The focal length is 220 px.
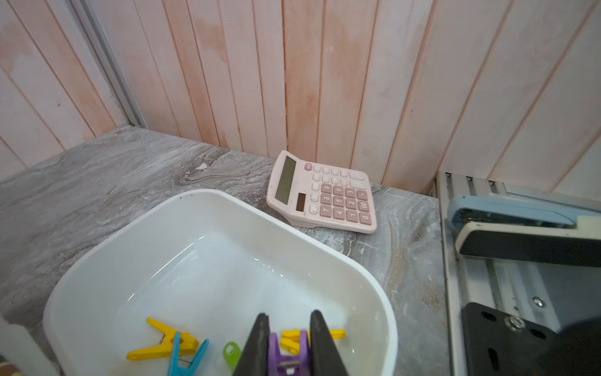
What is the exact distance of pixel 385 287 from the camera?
23.3 centimetres

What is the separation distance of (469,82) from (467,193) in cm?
14.6

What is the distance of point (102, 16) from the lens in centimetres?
45.4

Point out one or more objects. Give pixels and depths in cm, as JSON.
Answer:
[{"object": "purple clothespin", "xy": [289, 360], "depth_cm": 8.0}, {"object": "stapler", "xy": [529, 233], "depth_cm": 23.5}, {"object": "pink calculator", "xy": [323, 195], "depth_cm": 30.7}, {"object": "white tub", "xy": [289, 229], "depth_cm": 20.5}]

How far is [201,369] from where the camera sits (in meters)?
0.173

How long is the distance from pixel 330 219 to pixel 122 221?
0.284m

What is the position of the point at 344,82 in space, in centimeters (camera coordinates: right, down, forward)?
(7.0, -15.7, 36.4)

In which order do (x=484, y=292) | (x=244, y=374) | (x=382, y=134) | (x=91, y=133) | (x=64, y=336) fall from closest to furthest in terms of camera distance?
(x=244, y=374), (x=64, y=336), (x=484, y=292), (x=382, y=134), (x=91, y=133)

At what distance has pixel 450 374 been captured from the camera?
0.595 feet

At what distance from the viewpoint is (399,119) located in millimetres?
363

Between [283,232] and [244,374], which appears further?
[283,232]

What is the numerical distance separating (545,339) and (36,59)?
0.826 metres

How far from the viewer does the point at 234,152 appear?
1.420ft

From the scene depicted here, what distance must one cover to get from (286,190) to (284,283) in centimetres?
11.4

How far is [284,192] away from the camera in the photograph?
0.968 ft

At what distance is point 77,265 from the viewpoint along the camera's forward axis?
16.9cm

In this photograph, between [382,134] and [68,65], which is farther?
[68,65]

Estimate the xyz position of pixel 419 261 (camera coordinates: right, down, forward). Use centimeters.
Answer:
(13.7, 8.0, 25.7)
